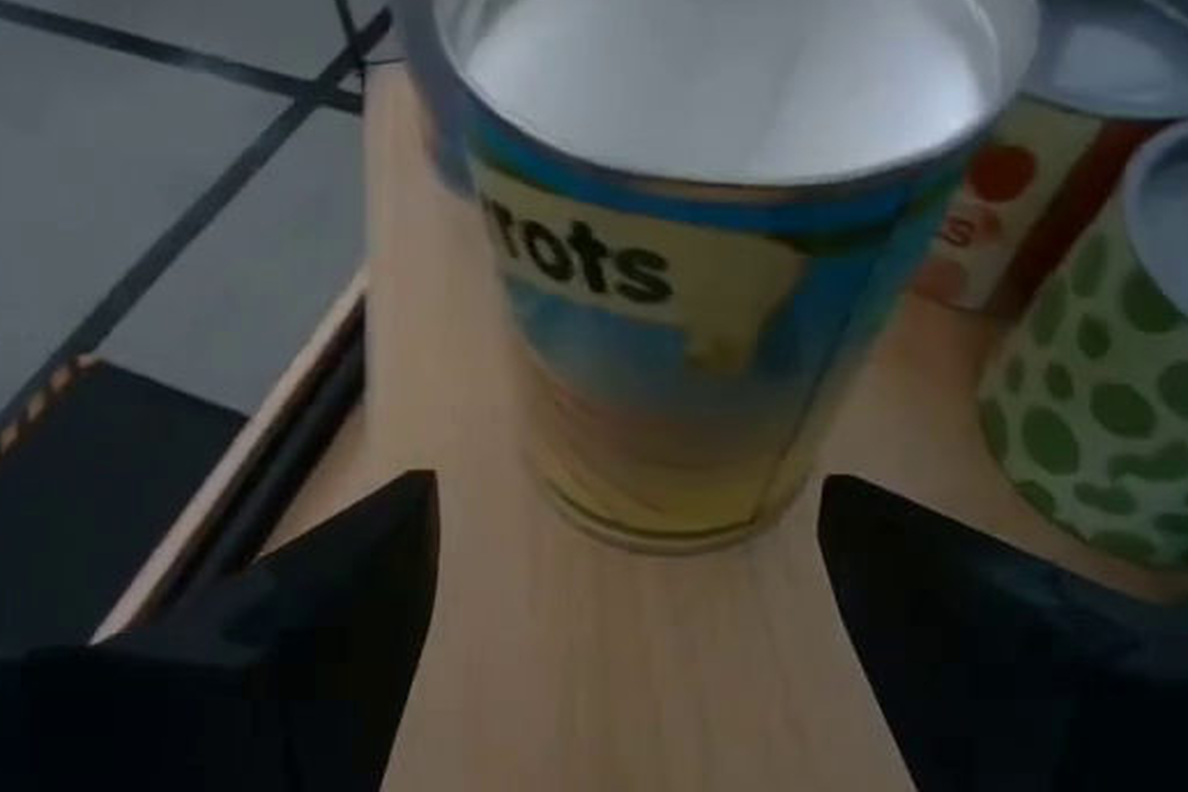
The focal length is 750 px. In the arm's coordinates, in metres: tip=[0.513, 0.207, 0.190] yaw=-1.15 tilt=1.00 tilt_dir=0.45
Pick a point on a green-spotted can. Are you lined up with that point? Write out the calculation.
Green-spotted can: at (1161, 355)
Going straight down, the gripper lands at: (641, 619)
Error right in the image ≈ 0.080 m
Error up in the image ≈ 0.021 m
Image right, in the arm's axes = (cos(yaw), sin(yaw)) = (cos(-1.15), sin(-1.15)) = (0.408, -0.913)
Image up, in the arm's axes = (-sin(yaw), cos(yaw)) = (0.913, 0.408)
Move = error right · image right + error up · image up = 0.080 · (0.408, -0.913) + 0.021 · (0.913, 0.408) = (0.052, -0.064) m
New position = tip + move = (0.513, 0.207) + (0.052, -0.064) = (0.565, 0.143) m
Length of the move = √(0.052² + (-0.064)²) = 0.082 m
Lined up (within 0.02 m)? 0.082 ≥ 0.02, so no
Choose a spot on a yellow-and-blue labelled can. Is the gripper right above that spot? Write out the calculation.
Yellow-and-blue labelled can: at (701, 309)
Going straight down, the gripper lands at: (641, 619)
Error right in the image ≈ 0.006 m
Error up in the image ≈ 0.008 m
Image right, in the arm's axes = (cos(yaw), sin(yaw)) = (cos(-1.15), sin(-1.15)) = (0.408, -0.913)
Image up, in the arm's axes = (-sin(yaw), cos(yaw)) = (0.913, 0.408)
Move = error right · image right + error up · image up = 0.006 · (0.408, -0.913) + 0.008 · (0.913, 0.408) = (0.010, -0.002) m
New position = tip + move = (0.513, 0.207) + (0.010, -0.002) = (0.523, 0.205) m
Length of the move = √(0.010² + (-0.002)²) = 0.010 m
Lined up (within 0.02 m)? 0.010 < 0.02, so yes
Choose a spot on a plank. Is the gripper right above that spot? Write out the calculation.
Plank: at (507, 657)
Going straight down, the gripper lands at: (641, 619)
Error right in the image ≈ -0.026 m
Error up in the image ≈ -0.007 m
Image right, in the arm's axes = (cos(yaw), sin(yaw)) = (cos(-1.15), sin(-1.15)) = (0.408, -0.913)
Image up, in the arm's axes = (-sin(yaw), cos(yaw)) = (0.913, 0.408)
Move = error right · image right + error up · image up = -0.026 · (0.408, -0.913) + (-0.007) · (0.913, 0.408) = (-0.017, 0.021) m
New position = tip + move = (0.513, 0.207) + (-0.017, 0.021) = (0.496, 0.228) m
Length of the move = √((-0.017)² + 0.021²) = 0.027 m
Lined up (within 0.02 m)? 0.027 ≥ 0.02, so no
